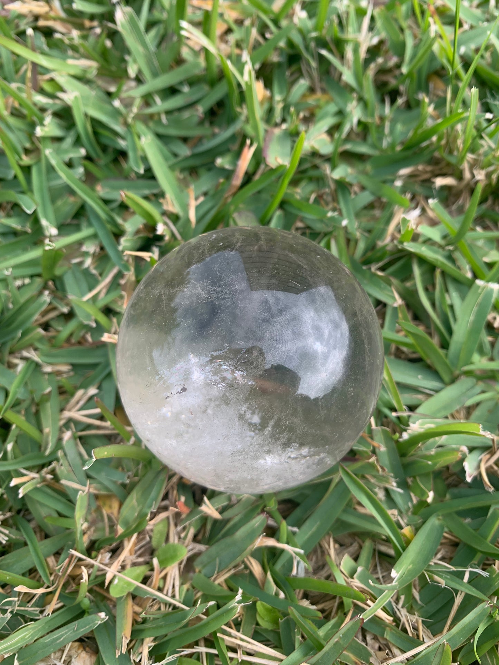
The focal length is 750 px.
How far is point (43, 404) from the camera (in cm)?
23.6
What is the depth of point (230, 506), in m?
0.227
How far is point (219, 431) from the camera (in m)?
0.178
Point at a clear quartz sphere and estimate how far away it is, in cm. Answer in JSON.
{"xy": [249, 360], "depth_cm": 17.6}
